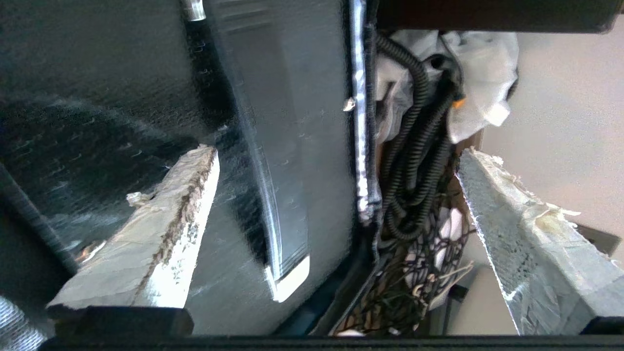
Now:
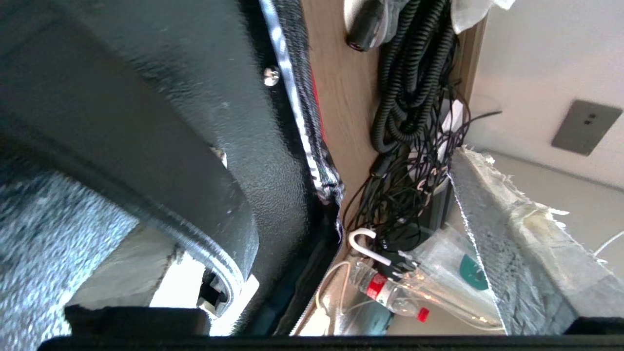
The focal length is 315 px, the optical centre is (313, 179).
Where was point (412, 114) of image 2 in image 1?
[411, 214]
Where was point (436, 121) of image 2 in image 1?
[435, 225]
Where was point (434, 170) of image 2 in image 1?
[431, 276]
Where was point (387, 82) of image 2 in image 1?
[388, 177]
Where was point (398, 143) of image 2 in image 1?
[395, 241]
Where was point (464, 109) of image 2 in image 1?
[463, 220]
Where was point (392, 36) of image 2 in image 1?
[395, 135]
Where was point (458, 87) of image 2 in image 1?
[457, 197]
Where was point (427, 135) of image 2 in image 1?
[426, 239]
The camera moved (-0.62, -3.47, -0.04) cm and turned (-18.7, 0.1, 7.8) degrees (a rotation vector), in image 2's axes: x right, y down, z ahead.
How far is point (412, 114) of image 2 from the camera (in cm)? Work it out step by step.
In image 1: (411, 214)
Lens distortion: small
Without the rotation = (411, 214) rotated by (18.7, -0.1, -7.8) degrees = (410, 96)
Shift in y = 96 − 114 = -18 px
Pixels from centre = 96 − 179 = -83 px
Depth = (focal length × move down − pixels from centre × move ahead) ÷ shift = (315 × (-3.47) − (-83) × (-0.04)) ÷ (-18) = (-1093.05 − 3.32) ÷ (-18) = -1096.37 ÷ (-18) = 60.9 cm
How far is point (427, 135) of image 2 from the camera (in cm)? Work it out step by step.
In image 1: (426, 239)
Lens distortion: small
Without the rotation = (426, 239) rotated by (18.7, -0.1, -7.8) degrees = (425, 120)
Shift in y = 120 − 135 = -15 px
Pixels from centre = 120 − 179 = -59 px
Depth = (focal length × move down − pixels from centre × move ahead) ÷ shift = (315 × (-3.47) − (-59) × (-0.04)) ÷ (-15) = (-1093.05 − 2.36) ÷ (-15) = -1095.41 ÷ (-15) = 73.0 cm
